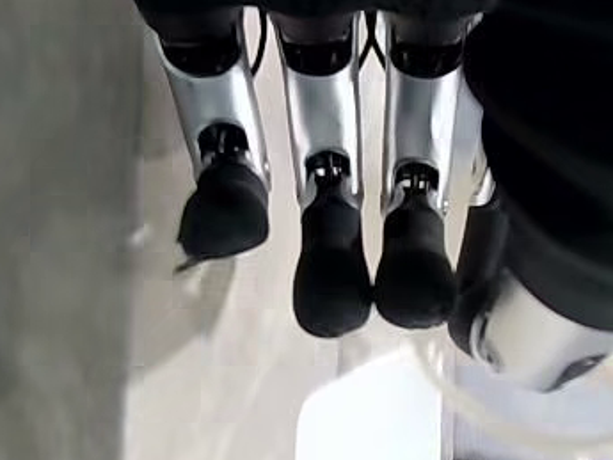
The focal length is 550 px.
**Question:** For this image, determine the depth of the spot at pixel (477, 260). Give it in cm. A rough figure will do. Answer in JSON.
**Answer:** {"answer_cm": 12}

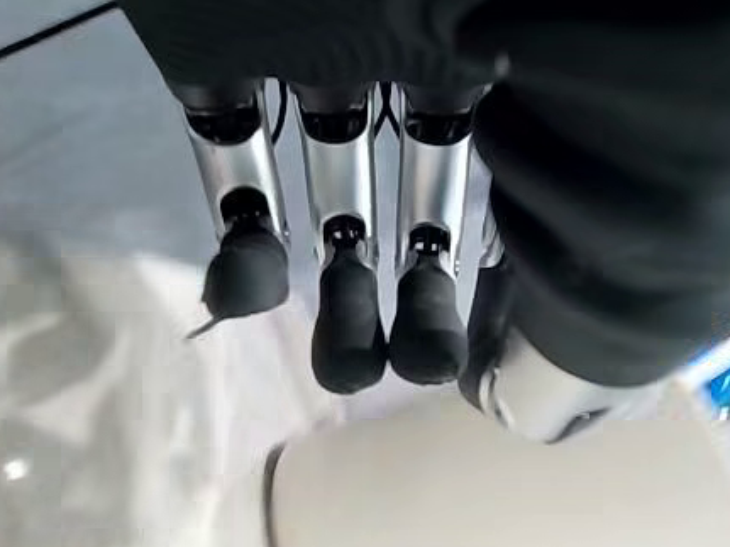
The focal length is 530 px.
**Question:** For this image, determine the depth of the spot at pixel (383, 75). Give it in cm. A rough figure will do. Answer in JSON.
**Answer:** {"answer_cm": 8}

